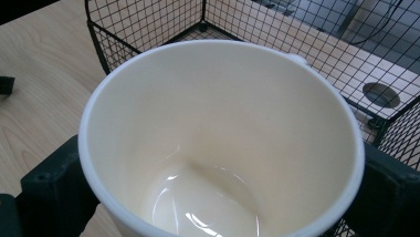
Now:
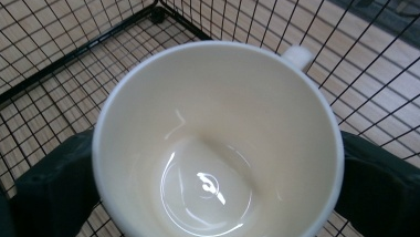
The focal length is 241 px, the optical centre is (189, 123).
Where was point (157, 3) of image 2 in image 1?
[202, 21]
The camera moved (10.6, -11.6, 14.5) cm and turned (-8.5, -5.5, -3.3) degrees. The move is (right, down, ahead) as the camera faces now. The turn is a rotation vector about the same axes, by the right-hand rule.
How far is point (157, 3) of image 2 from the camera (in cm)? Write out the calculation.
Match in image 1: (202, 21)
Lens distortion: small
Without the rotation = (202, 21) rotated by (8.5, 5.5, 3.3) degrees = (235, -24)
Parallax in x = 235 − 157 = 78 px
Pixels from centre = 235 − 189 = 46 px
Depth = (focal length × move right − pixels from centre × move ahead) ÷ parallax = (241 × 10.6 − 46 × 14.5) ÷ 78 = (2554.6 − 667) ÷ 78 = 1887.6 ÷ 78 = 24.2 cm
